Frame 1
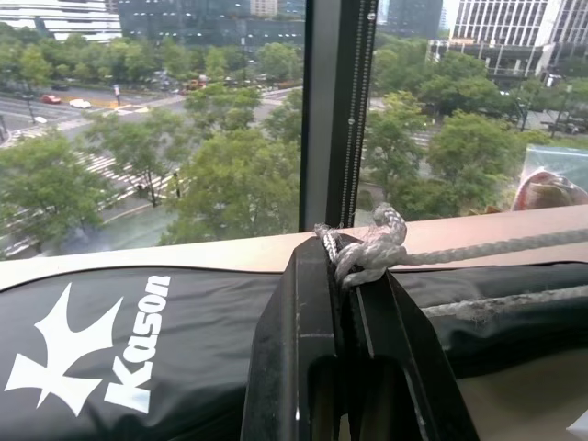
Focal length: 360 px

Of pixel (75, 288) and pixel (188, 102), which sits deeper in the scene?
pixel (188, 102)
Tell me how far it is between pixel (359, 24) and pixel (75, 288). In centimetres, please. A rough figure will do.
69 cm
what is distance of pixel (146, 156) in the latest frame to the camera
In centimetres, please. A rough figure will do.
89 cm
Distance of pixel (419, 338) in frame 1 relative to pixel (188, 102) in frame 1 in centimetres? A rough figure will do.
89 cm
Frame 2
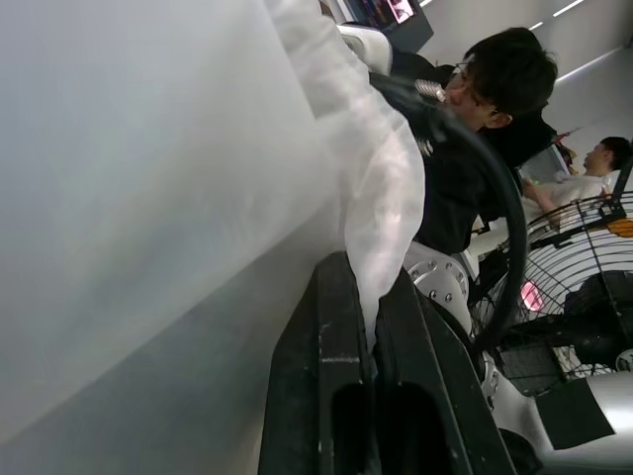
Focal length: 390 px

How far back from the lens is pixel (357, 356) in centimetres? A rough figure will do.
6 cm
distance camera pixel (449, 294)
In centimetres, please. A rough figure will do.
20 cm
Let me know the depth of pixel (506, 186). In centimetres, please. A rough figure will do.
13 cm
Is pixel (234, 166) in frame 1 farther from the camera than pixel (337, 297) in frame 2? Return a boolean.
true
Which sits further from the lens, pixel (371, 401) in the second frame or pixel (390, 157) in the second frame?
pixel (390, 157) in the second frame
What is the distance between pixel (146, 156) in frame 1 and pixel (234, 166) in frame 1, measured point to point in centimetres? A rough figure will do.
22 cm
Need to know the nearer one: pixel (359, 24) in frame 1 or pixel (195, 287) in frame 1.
pixel (195, 287) in frame 1
